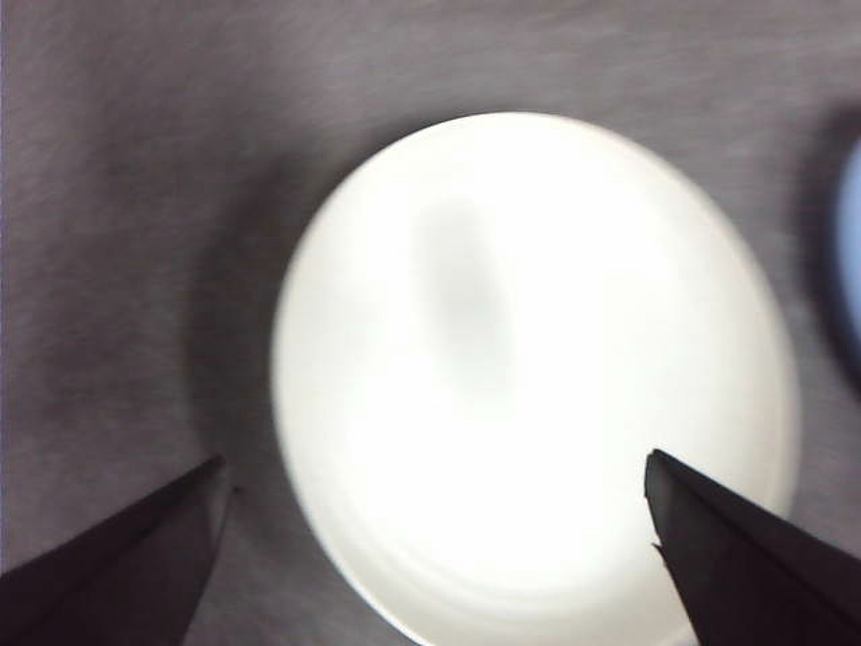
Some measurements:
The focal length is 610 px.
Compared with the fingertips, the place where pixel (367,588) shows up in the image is lower.
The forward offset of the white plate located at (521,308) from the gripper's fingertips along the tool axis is 0.127 m.
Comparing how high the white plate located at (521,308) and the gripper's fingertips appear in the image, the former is higher.
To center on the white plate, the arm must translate right.
